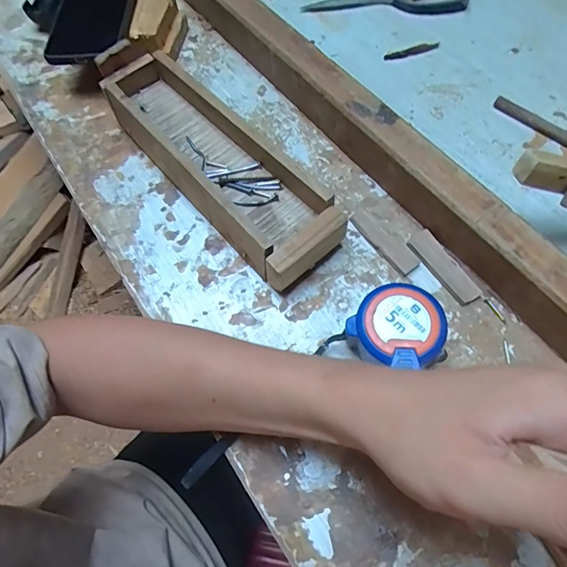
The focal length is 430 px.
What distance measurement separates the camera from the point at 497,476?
147mm

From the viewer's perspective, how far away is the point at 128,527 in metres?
0.405

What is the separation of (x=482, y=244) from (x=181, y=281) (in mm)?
237

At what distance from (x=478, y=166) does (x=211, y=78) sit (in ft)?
0.966

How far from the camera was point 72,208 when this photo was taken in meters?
1.305

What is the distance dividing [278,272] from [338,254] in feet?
0.244

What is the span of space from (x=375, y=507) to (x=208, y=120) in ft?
1.144

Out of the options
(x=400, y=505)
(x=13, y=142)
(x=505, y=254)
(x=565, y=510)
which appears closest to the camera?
(x=565, y=510)

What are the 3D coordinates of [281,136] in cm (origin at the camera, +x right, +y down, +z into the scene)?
(-0.2, -14.6, 42.5)

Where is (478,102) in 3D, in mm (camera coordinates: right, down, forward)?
(197, -184, 435)

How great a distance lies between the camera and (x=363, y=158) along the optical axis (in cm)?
38.8

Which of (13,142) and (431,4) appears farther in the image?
(13,142)

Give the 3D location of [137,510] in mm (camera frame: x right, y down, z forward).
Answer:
(-142, 221, 418)

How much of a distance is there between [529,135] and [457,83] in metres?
0.094

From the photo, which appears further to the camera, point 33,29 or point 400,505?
point 33,29

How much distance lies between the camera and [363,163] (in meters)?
0.395

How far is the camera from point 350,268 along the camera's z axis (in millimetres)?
354

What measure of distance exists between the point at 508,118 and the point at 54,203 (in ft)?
4.145

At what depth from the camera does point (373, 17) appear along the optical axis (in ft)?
1.699

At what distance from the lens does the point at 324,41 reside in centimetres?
50.0

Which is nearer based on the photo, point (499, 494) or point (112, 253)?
point (499, 494)

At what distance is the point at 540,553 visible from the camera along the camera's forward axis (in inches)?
10.25

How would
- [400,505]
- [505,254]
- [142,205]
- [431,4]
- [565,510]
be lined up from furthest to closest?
[431,4] > [142,205] > [505,254] > [400,505] > [565,510]
